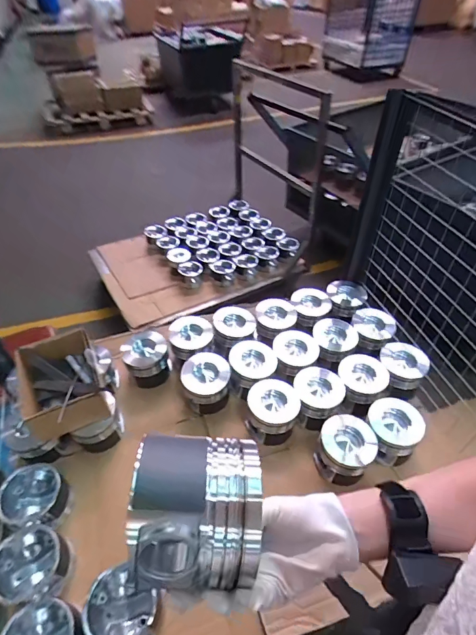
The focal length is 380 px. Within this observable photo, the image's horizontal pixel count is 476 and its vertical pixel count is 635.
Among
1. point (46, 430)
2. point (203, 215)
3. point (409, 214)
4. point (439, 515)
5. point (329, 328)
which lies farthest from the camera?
point (203, 215)

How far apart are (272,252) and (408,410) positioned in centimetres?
134.6

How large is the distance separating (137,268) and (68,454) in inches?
50.47

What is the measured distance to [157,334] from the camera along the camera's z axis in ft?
3.27

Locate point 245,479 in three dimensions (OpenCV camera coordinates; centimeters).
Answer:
(0.6, 13.4, 31.4)

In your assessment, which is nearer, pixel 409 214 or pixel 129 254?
pixel 409 214

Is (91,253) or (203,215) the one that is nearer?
(91,253)

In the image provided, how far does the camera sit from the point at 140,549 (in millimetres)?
275

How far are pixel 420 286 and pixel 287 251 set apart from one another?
1.20 m

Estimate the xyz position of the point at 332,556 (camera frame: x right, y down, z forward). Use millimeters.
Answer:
(84, 211, 336)

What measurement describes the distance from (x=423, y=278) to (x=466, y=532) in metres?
0.64

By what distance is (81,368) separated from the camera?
0.88 metres

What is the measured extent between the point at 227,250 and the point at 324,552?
5.970 feet

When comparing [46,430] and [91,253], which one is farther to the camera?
[91,253]

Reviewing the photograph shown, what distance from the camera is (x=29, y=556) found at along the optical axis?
0.69 metres

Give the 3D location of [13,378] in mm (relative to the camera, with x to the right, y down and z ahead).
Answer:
(-490, 133, 832)

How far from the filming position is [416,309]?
3.077ft

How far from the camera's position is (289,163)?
8.309ft

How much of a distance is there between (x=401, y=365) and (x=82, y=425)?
757 millimetres

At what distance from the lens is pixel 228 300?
1939 mm

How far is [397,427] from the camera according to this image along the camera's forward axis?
825mm

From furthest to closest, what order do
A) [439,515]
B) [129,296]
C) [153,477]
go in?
[129,296]
[439,515]
[153,477]

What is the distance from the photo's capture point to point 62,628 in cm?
61.3
